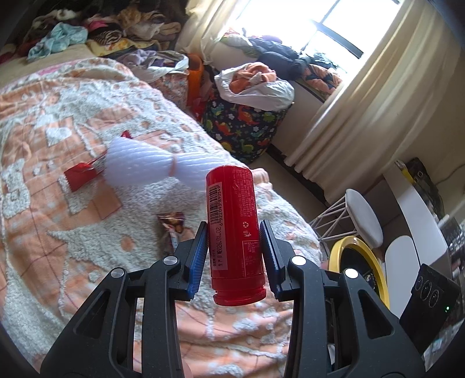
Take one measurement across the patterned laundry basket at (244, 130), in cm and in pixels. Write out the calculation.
True size: about 47.9 cm
Opposite edges: (203, 113), (272, 137)
Apparent size = sqrt((272 - 203)^2 + (137 - 113)^2) = 73 px
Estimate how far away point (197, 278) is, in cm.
7.9
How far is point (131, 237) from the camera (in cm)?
15.3
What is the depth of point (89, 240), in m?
0.122
